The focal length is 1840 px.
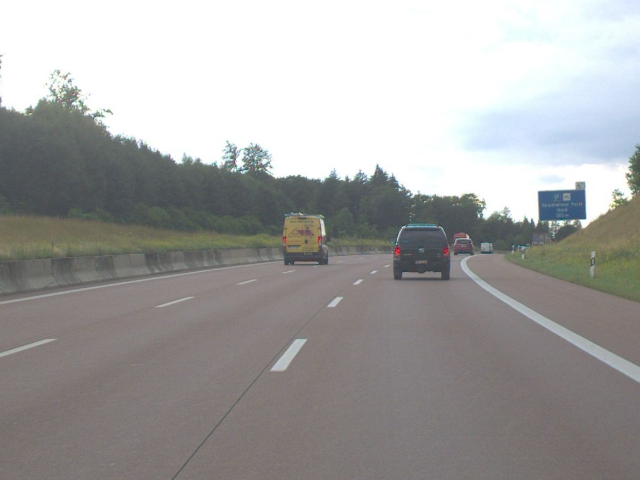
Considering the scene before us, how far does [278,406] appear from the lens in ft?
52.1

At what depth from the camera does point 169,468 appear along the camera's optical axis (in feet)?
38.6

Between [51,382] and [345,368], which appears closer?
[51,382]

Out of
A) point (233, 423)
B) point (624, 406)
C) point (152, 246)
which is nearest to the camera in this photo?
point (233, 423)

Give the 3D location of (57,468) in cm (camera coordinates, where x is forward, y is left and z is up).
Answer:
(1183, 168, -145)

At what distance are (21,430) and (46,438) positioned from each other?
0.54 metres

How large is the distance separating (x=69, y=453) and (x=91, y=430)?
5.18ft

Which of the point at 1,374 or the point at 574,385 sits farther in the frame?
the point at 1,374

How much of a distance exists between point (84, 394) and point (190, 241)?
205 ft

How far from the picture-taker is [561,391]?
17.6 metres

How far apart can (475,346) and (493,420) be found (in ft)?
31.3

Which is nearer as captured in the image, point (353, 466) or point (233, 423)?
point (353, 466)

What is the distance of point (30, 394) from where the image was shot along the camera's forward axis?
55.7ft

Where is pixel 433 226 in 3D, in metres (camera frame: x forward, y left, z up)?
(61.13, -3.75, 0.43)

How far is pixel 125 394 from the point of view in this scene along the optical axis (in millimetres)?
17083

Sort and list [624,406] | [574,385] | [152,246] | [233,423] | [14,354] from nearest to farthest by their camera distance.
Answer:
[233,423] < [624,406] < [574,385] < [14,354] < [152,246]

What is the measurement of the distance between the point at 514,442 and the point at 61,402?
465 centimetres

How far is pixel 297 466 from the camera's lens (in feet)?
39.0

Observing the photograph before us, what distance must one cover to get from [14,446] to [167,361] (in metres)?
8.46

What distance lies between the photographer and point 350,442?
13.2m

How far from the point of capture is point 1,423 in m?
14.6

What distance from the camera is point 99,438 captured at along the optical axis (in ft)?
44.1

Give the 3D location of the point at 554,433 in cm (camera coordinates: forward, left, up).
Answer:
(1396, -178, -146)
